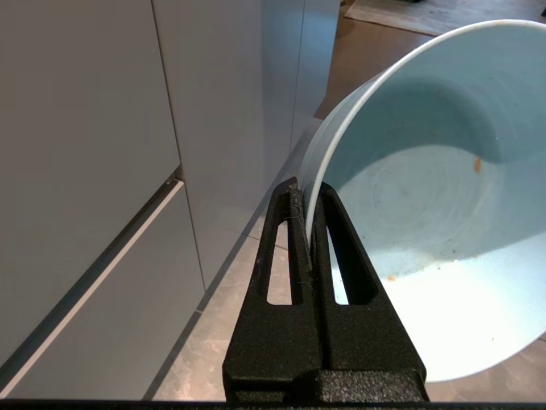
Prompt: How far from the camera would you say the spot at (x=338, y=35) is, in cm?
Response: Approx. 183.5 centimetres

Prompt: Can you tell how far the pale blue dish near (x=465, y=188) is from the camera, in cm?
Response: Approx. 19.6 centimetres

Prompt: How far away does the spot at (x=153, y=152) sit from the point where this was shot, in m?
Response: Approx. 0.428 metres

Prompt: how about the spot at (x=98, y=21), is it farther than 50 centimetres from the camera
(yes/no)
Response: No

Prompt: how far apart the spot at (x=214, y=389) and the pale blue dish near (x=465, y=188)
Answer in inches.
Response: Approx. 26.3 inches

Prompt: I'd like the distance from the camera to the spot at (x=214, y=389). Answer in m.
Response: Approx. 0.710 metres

